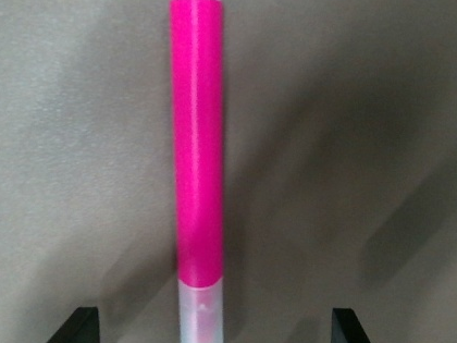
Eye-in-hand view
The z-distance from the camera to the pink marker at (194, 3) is 124 mm.
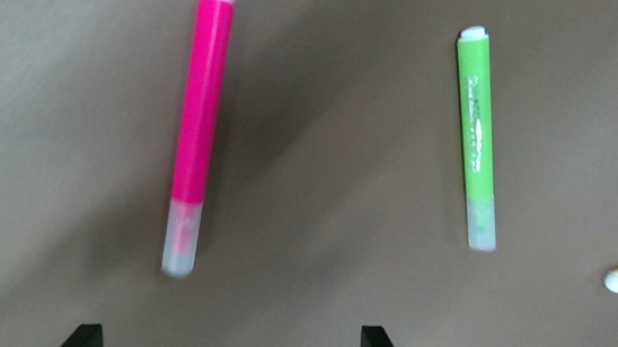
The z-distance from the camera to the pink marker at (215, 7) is 190 mm.
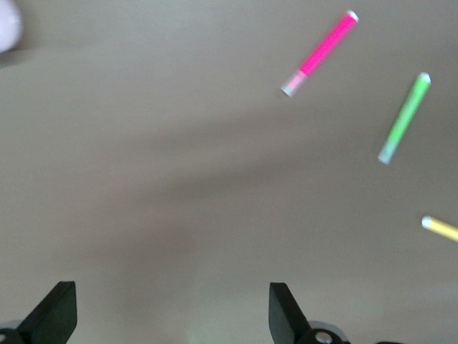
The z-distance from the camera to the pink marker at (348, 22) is 436 mm.
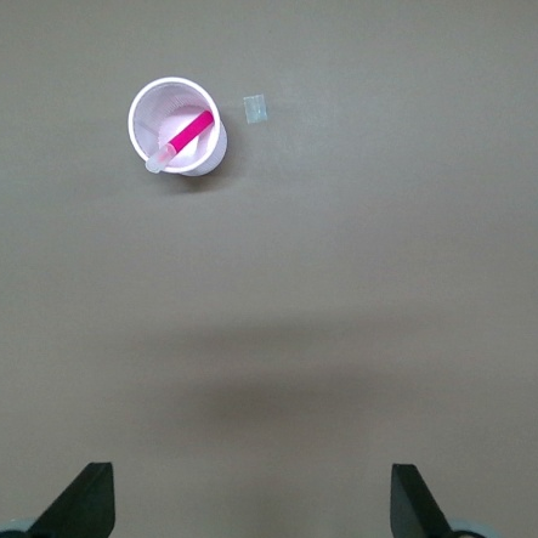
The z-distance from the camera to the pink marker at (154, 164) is 453 mm.
